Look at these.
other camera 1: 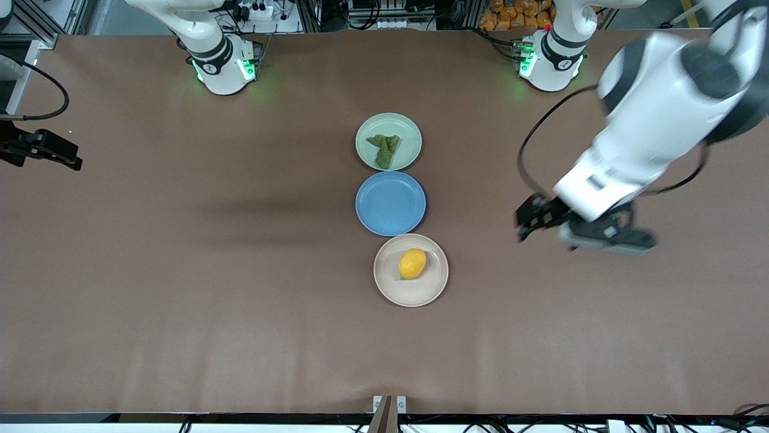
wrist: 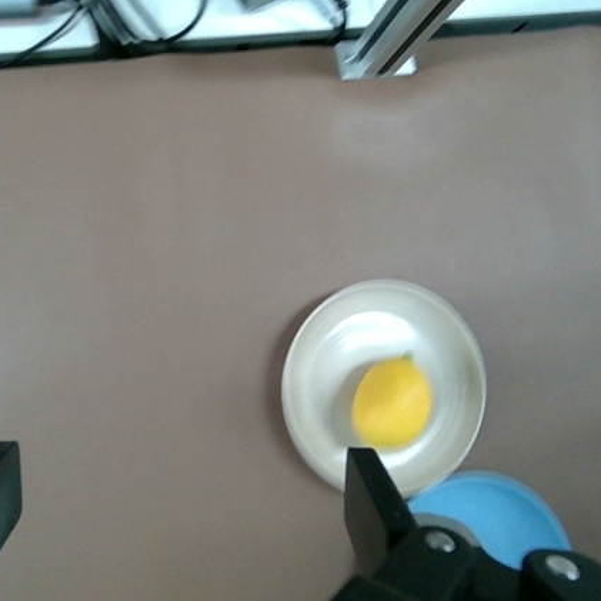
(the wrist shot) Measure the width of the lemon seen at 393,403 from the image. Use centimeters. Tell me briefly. Looks like 6.9 cm.
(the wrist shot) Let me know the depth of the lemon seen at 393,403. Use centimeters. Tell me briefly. Roughly 48.1 cm.
